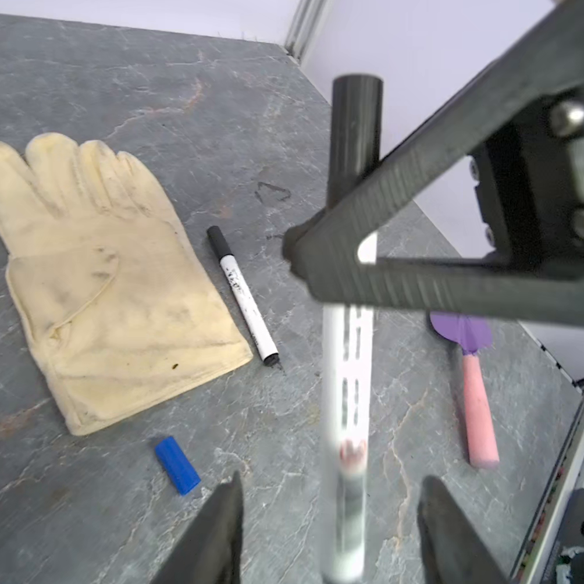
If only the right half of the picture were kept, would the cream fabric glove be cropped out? yes
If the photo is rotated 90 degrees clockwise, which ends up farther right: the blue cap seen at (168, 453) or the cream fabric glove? the cream fabric glove
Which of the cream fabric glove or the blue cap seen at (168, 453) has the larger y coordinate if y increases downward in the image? the blue cap
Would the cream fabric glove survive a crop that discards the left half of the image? no
